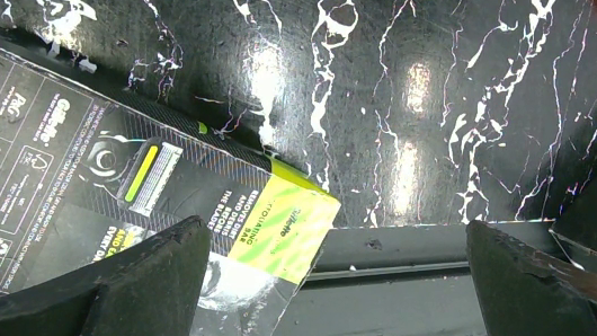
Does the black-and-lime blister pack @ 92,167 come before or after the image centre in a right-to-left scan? after
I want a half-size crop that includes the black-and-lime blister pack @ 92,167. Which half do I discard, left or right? right
